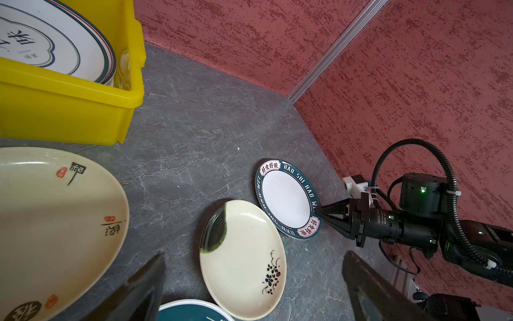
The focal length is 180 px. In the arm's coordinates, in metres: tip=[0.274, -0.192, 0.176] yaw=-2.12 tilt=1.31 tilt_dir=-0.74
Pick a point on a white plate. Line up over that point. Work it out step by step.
White plate: pixel (243, 262)
Going straight down, the gripper lands at: (166, 307)
Offset right in the picture: about 0.099 m
Offset up in the picture: about 0.059 m
Picture right, in the arm's axes = (cos(yaw), sin(yaw)) = (cos(-2.12), sin(-2.12)) = (-0.522, -0.853)
Picture up, in the arm's axes = (-sin(yaw), cos(yaw)) = (0.853, -0.522)
Move = offset right * picture right + offset up * picture up = 0.099 * (-0.522, -0.853) + 0.059 * (0.853, -0.522) = (-0.001, -0.115) m
Target = tip + move = (0.274, -0.192) + (-0.001, -0.115) = (0.273, -0.307) m
Length of the move = sqrt((-0.001)^2 + (-0.115)^2) = 0.115 m
Lined up before moving (within 0.02 m)? 0.115 >= 0.02, so no
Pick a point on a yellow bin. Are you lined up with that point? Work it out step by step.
Yellow bin: pixel (54, 106)
Going straight down, the gripper lands at: (166, 307)
Offset right in the picture: about -0.164 m
Offset up in the picture: about 0.128 m
Picture right, in the arm's axes = (cos(yaw), sin(yaw)) = (cos(-2.12), sin(-2.12)) = (-0.522, -0.853)
Picture up, in the arm's axes = (-sin(yaw), cos(yaw)) = (0.853, -0.522)
Move = offset right * picture right + offset up * picture up = -0.164 * (-0.522, -0.853) + 0.128 * (0.853, -0.522) = (0.195, 0.073) m
Target = tip + move = (0.274, -0.192) + (0.195, 0.073) = (0.469, -0.119) m
Length of the move = sqrt(0.195^2 + 0.073^2) = 0.208 m
Lined up (within 0.02 m)? 0.208 >= 0.02, so no
